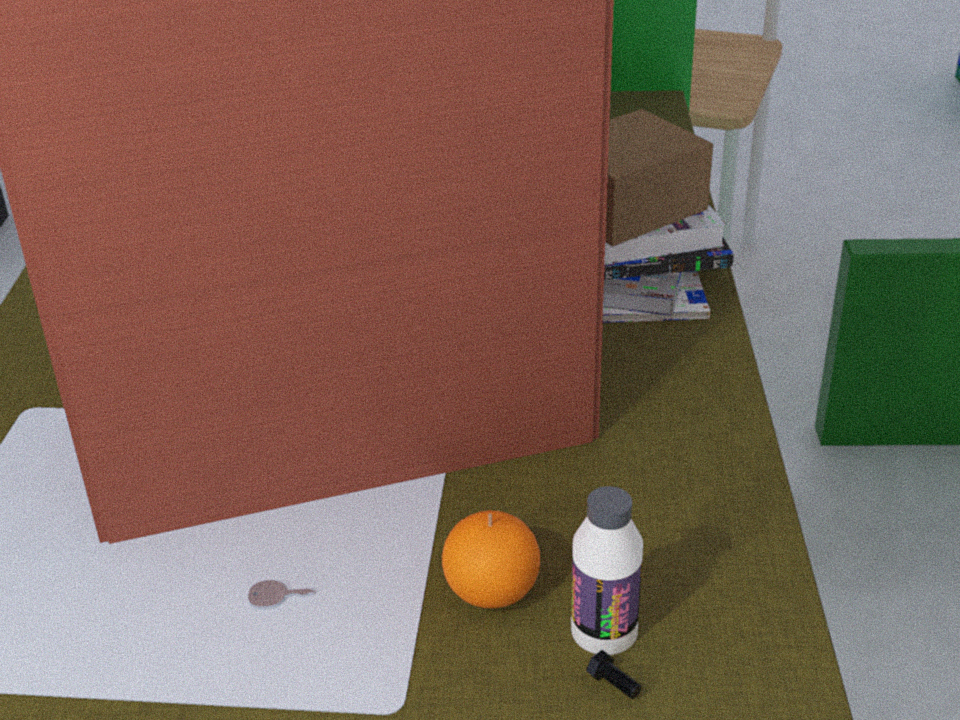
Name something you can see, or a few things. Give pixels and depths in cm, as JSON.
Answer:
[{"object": "box", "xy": [653, 175], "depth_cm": 123.4}, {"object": "bottle", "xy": [606, 574], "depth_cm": 85.9}]

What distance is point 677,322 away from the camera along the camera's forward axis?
4.133ft

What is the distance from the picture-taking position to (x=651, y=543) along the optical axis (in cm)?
99.7

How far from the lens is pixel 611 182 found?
1211 mm

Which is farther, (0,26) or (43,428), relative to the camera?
(43,428)

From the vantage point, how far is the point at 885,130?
323.9 cm

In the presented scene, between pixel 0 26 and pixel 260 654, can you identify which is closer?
pixel 0 26

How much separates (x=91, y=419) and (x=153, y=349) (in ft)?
0.24

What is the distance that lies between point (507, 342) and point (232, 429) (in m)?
0.23

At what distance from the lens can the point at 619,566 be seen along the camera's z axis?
855 millimetres

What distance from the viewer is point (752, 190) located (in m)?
2.71

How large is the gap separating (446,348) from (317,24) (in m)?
0.28

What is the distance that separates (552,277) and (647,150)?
0.31 metres

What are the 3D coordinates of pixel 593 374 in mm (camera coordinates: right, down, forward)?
(95, 12, 1062)

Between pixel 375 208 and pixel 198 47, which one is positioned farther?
pixel 375 208

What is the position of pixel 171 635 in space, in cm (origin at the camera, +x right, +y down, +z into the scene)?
(-22.7, 20.2, 92.8)

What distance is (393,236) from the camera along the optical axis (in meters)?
0.94

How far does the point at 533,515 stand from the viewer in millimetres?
1028
